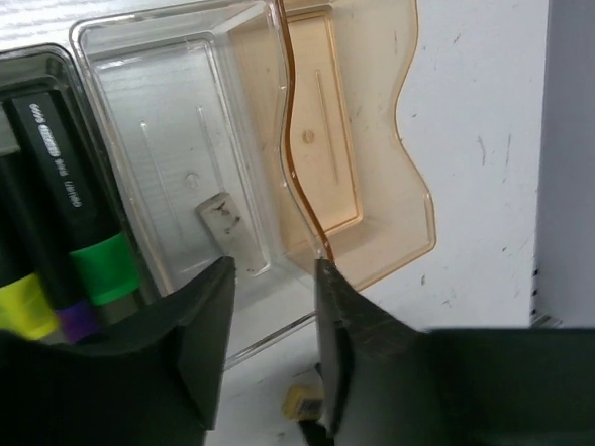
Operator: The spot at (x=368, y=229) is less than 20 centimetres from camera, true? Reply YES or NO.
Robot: NO.
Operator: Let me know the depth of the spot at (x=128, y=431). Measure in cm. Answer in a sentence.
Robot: From the viewpoint of this photo, the spot at (x=128, y=431) is 6.1 centimetres away.
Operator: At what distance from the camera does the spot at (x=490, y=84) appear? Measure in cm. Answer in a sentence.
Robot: The depth of the spot at (x=490, y=84) is 34.1 centimetres.
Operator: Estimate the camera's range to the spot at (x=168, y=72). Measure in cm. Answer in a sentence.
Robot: In this image, the depth of the spot at (x=168, y=72) is roughly 20.7 centimetres.
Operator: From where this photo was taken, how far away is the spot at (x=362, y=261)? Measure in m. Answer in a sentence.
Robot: The range from the camera to the spot at (x=362, y=261) is 0.297 metres.
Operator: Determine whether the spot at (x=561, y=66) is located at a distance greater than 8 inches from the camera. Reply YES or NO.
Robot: YES.
